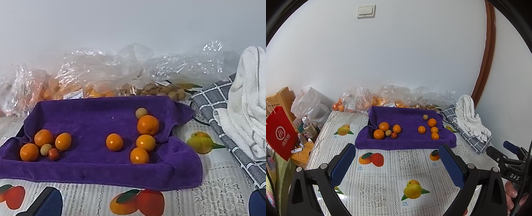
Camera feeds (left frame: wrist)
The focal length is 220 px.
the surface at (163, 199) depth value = 32 centimetres
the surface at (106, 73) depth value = 54 centimetres
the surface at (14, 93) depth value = 55 centimetres
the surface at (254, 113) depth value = 34 centimetres
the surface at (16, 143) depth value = 42 centimetres
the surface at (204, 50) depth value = 48 centimetres
